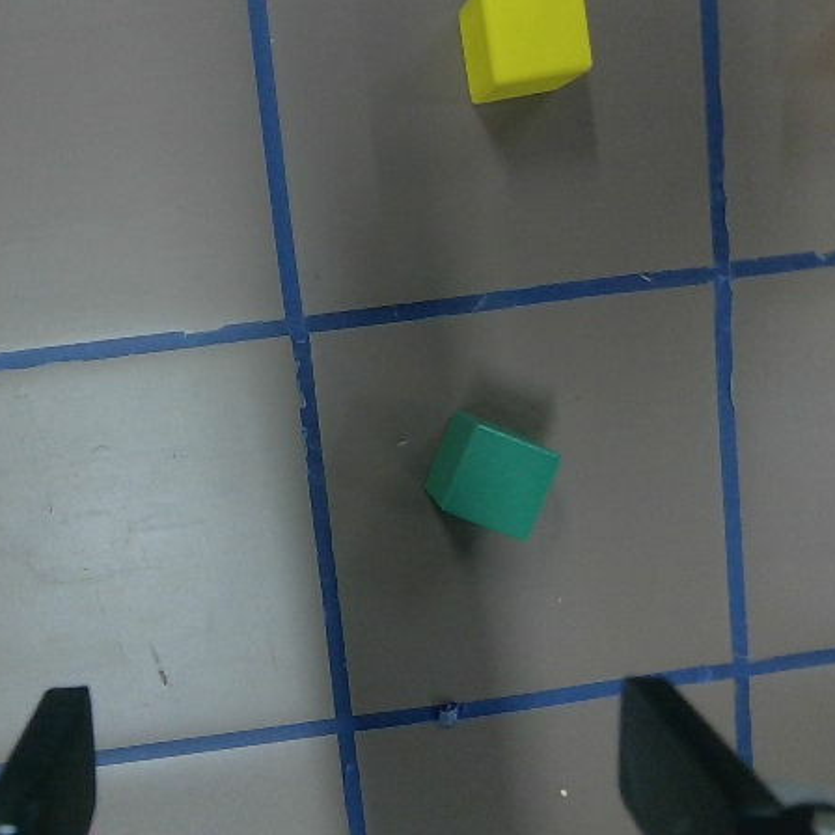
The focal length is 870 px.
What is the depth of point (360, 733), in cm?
51.8
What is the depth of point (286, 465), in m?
0.489
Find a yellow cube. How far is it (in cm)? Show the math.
Pixel: (524, 23)
Edges: (462, 45), (585, 24)
Apparent size = sqrt((585 - 462)**2 + (45 - 24)**2) = 125 px
Actual size ~ 6.1 cm
Distance from the camera = focal length * actual size / apparent size = 870 * 6.1 / 125 = 42.5 cm
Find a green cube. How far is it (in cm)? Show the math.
Pixel: (491, 479)
Edges: (471, 523), (509, 435)
Apparent size = sqrt((509 - 471)**2 + (523 - 435)**2) = 96 px
Actual size ~ 4.8 cm
Distance from the camera = focal length * actual size / apparent size = 870 * 4.8 / 96 = 43.5 cm
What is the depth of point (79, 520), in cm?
48.9
